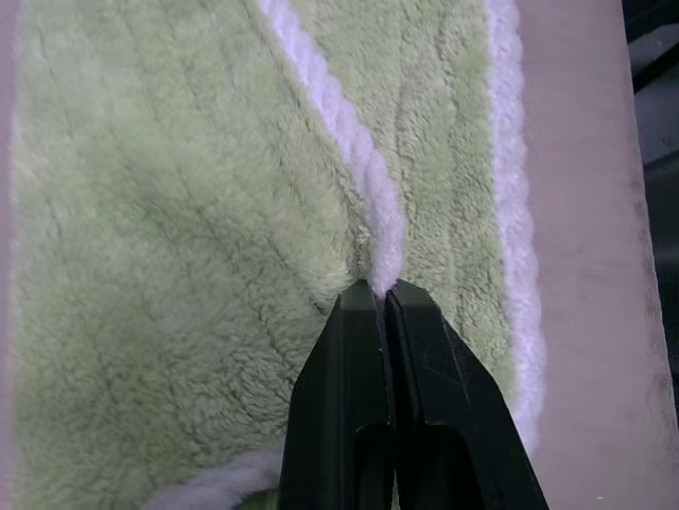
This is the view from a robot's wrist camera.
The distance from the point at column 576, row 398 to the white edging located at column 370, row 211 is 0.066 metres.
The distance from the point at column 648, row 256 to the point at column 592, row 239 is 0.013 metres.
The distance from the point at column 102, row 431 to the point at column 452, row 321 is 0.080 metres.
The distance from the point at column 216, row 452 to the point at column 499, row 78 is 0.112 metres.
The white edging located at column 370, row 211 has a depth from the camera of 0.095 metres.
